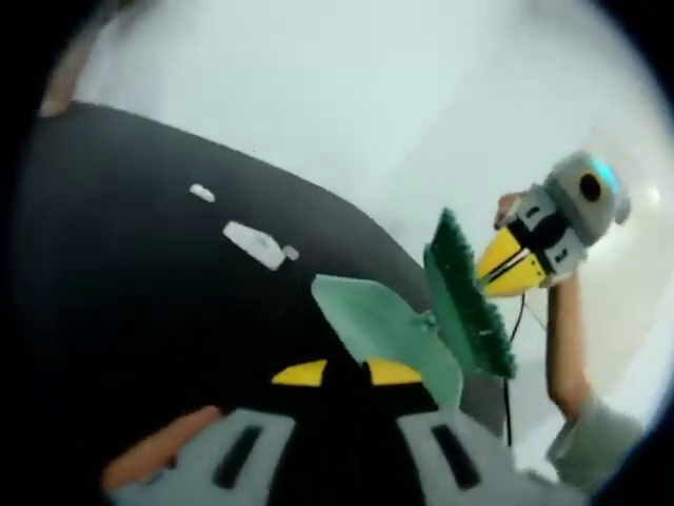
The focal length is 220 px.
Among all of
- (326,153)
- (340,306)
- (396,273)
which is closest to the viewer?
(340,306)

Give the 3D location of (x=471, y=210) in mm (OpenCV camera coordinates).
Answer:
(368, -133, 576)

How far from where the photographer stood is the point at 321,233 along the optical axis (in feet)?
1.085

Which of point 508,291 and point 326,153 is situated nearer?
point 508,291

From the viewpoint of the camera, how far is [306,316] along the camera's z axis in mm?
166

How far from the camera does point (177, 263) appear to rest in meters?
0.115

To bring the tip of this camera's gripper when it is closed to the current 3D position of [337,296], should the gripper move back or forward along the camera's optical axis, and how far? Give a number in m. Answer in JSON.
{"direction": "forward", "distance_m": 0.092}

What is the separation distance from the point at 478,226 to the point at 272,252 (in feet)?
1.922

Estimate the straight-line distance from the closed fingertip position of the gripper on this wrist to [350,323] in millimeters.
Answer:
70

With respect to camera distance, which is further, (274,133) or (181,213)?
(274,133)

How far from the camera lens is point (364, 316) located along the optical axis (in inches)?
8.49

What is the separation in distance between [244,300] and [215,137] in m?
0.412

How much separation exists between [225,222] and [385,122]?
0.594 meters

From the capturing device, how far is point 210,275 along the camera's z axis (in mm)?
129

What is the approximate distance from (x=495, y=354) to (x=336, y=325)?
0.413 feet

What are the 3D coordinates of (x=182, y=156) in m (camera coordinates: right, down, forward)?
(-0.226, -0.135, 0.218)

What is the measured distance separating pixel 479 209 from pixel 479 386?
495mm

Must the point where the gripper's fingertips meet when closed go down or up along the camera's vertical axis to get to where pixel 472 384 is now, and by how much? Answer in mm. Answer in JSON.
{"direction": "down", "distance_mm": 134}

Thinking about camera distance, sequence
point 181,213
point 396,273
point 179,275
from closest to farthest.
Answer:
point 179,275 < point 181,213 < point 396,273

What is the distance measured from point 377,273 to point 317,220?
0.130m

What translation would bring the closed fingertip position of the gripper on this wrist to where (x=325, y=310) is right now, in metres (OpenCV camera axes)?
(-0.016, -0.003, 0.063)

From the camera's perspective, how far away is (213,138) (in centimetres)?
35.5

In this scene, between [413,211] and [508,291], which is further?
[413,211]

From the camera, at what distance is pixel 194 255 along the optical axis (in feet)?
0.429

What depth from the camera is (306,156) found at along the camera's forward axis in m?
0.535

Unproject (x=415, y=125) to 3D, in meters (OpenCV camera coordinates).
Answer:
(0.236, -0.448, 0.649)

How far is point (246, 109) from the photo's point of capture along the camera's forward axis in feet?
1.166
